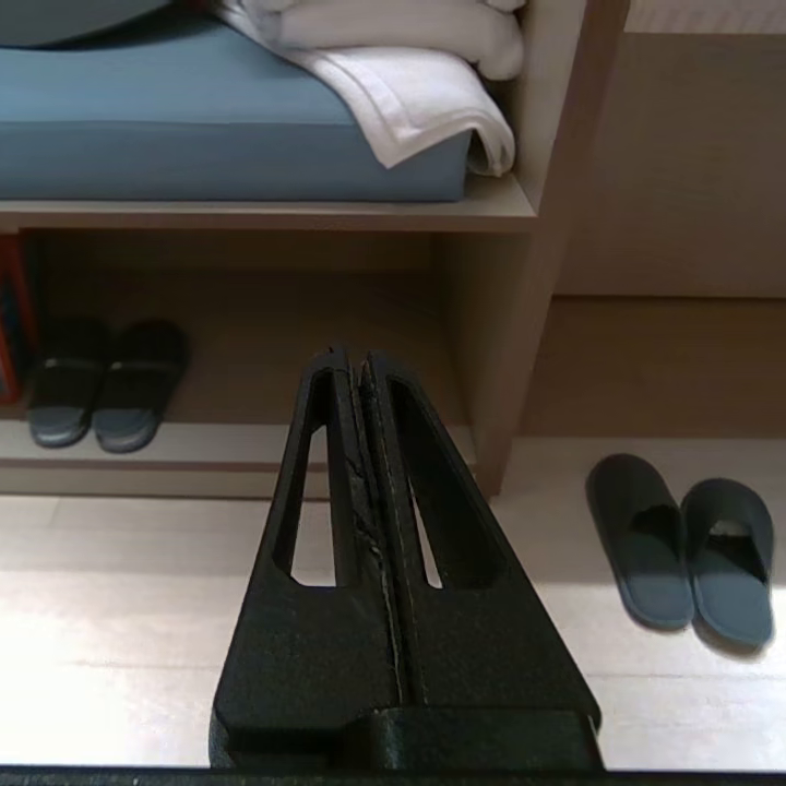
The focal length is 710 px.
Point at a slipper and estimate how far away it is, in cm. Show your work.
Position in the image: (635, 514)
Edges: (608, 555), (683, 528)
Size in pixels = sqrt((683 - 608)**2 + (555 - 528)**2) = 80 px
Physical size ~ 10.4 cm
Distance = focal length * physical size / size in pixels = 710 * 10.4 / 80 = 92.3 cm
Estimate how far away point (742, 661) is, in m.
0.797
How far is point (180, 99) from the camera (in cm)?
69.8
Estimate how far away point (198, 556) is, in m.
0.906
